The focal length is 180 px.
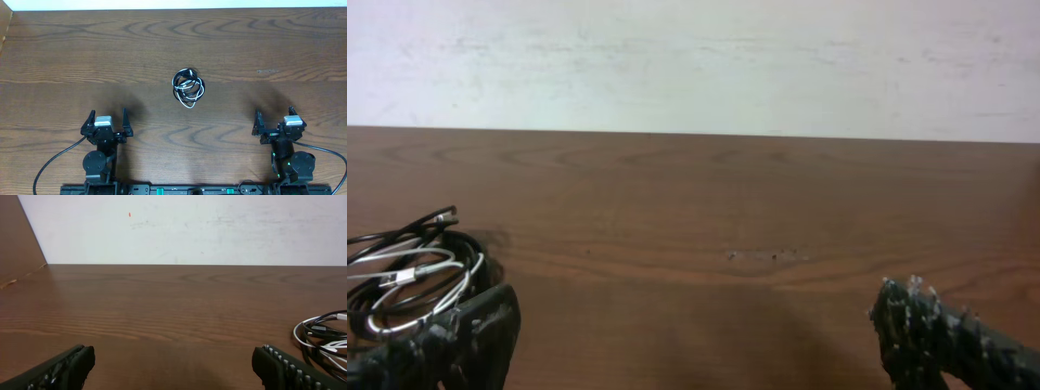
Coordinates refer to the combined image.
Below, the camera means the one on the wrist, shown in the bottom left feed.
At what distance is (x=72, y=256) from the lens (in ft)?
2.09

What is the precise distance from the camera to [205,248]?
582 millimetres

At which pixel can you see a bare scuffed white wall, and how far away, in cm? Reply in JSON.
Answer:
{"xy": [189, 227], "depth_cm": 55.4}

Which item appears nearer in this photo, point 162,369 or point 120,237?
point 162,369

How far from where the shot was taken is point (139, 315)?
386 millimetres

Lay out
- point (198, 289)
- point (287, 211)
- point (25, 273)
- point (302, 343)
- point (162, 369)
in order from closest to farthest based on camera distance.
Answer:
point (162, 369) → point (302, 343) → point (198, 289) → point (287, 211) → point (25, 273)

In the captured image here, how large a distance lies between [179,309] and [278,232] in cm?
40.6

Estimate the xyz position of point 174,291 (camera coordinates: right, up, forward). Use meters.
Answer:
(-0.001, 0.003, 0.468)

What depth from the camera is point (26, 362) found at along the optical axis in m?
0.29

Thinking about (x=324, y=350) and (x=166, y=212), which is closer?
(x=324, y=350)

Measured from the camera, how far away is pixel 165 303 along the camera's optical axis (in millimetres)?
422

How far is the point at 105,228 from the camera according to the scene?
57.6 centimetres

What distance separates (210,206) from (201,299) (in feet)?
0.95

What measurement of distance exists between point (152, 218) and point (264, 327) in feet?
1.44

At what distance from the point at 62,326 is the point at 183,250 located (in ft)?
1.34

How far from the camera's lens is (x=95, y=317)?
1.263 feet

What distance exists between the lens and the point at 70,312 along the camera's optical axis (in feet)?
1.32

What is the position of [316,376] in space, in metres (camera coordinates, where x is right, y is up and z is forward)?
(0.050, -0.030, 0.062)
